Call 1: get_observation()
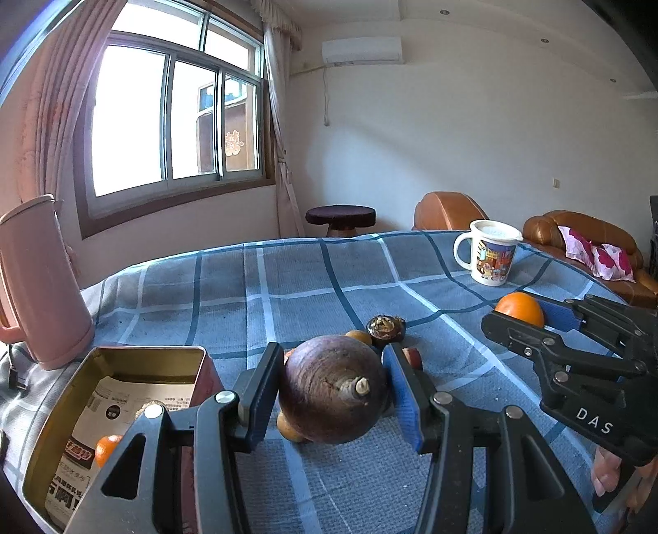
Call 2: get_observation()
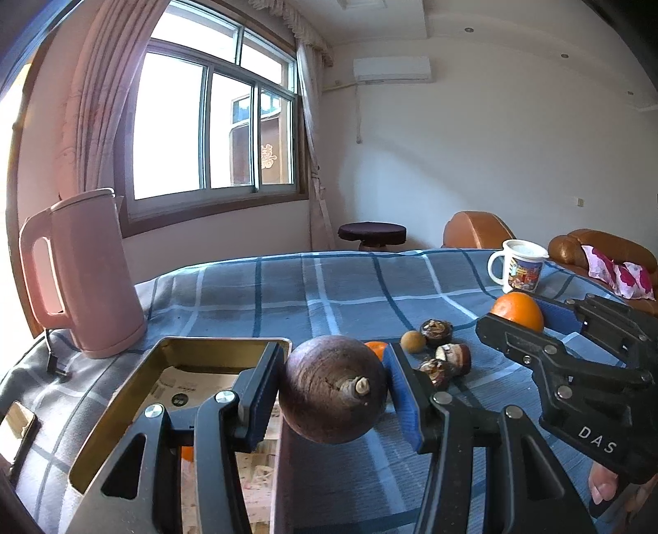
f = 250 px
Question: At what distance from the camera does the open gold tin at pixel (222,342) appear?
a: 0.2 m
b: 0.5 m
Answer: a

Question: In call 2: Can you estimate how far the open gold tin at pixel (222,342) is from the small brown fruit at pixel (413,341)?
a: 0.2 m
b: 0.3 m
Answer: a

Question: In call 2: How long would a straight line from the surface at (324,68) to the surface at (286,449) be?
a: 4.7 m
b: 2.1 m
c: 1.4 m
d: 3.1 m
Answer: d

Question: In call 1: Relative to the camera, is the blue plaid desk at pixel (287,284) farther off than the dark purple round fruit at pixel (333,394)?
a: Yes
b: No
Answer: a

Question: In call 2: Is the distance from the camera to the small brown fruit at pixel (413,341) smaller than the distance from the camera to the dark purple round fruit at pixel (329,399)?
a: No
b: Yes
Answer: a

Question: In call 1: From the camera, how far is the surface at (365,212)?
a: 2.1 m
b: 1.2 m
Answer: a

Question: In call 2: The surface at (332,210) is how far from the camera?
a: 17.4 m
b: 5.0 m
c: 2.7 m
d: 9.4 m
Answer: c

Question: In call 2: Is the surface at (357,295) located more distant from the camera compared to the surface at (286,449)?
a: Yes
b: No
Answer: a

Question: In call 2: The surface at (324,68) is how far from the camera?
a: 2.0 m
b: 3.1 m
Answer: a

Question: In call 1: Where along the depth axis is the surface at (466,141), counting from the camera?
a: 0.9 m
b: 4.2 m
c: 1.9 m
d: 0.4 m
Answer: c

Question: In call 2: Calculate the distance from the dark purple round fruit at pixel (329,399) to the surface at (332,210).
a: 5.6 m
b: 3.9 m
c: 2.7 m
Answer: c

